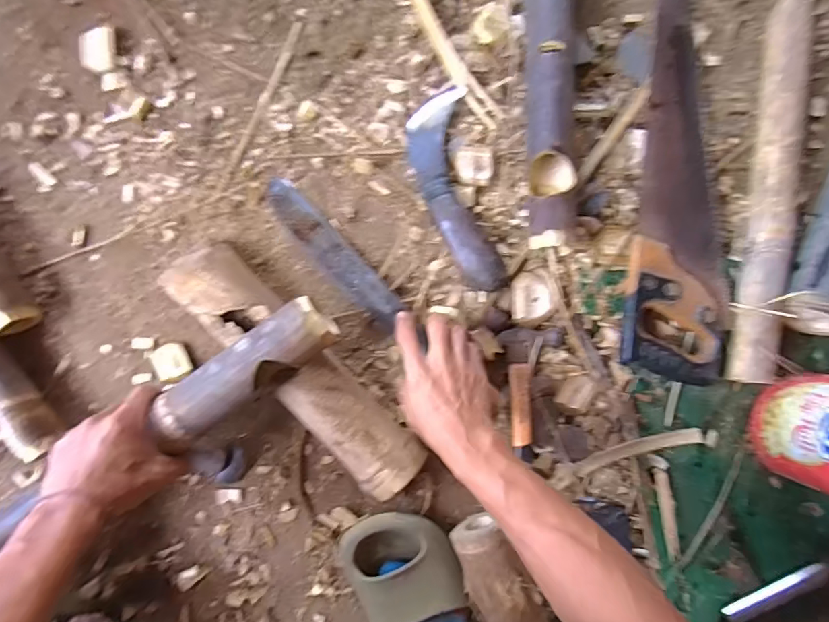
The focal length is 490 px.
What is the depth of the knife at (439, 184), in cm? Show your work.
Opposite edges: (443, 89), (488, 292)
Actual span across the view ≈ 22.5 cm
Span in pixels = √((488 - 443)² + (292 - 89)²) = 208 px
Depth = focal length · actual span / span in pixels = 490 · 22.5 / 208 = 53.0 cm
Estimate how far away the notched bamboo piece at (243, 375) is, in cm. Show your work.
Opposite edges: (155, 434), (323, 315)
Actual span across the view ≈ 19.4 cm
Span in pixels = √((323 - 155)² + (434 - 315)²) = 206 px
Depth = focal length · actual span / span in pixels = 490 · 19.4 / 206 = 46.1 cm
